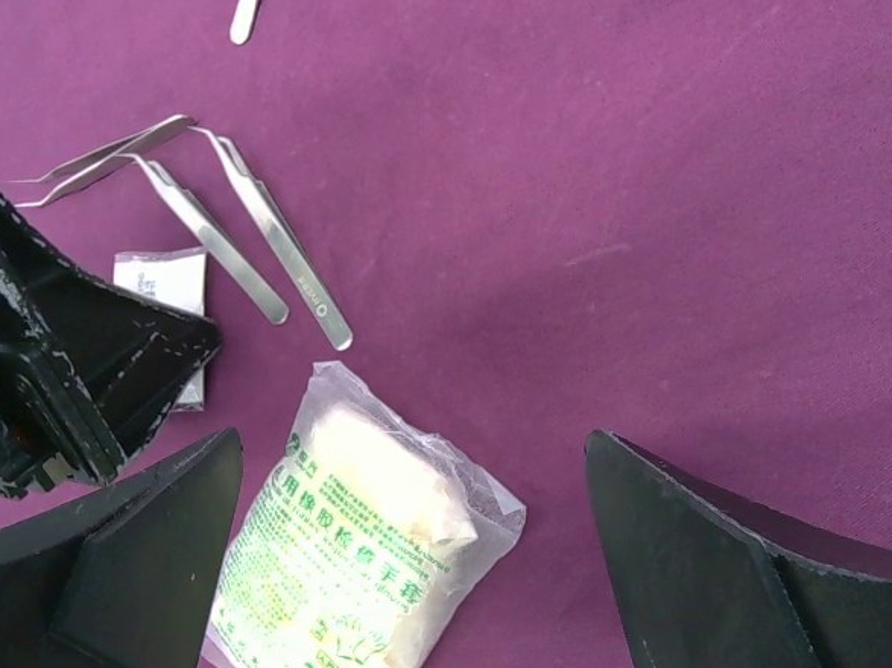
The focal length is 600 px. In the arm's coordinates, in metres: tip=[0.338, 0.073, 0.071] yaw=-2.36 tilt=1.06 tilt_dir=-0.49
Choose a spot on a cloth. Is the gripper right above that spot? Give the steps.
Cloth: pixel (576, 216)
Spot straight below the gripper: (490, 443)
Offset right in the picture ≈ 0.031 m
Offset up in the picture ≈ 0.071 m
Picture right, in the arm's axes = (cos(yaw), sin(yaw)) = (cos(-2.36), sin(-2.36)) = (-0.710, -0.704)
Picture up, in the arm's axes = (-sin(yaw), cos(yaw)) = (0.704, -0.710)
Move = offset right × picture right + offset up × picture up = 0.031 × (-0.710, -0.704) + 0.071 × (0.704, -0.710) = (0.028, -0.072) m
New position = tip + move = (0.338, 0.073) + (0.028, -0.072) = (0.366, 0.001) m
Distance to move = √(0.028² + (-0.072)²) = 0.077 m
Lined up (within 0.02 m)? 0.077 ≥ 0.02, so no
